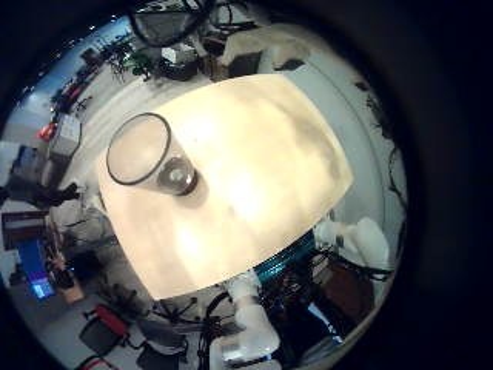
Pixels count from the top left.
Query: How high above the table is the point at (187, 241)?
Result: 0.0 cm
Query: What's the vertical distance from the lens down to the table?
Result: 38.0 cm
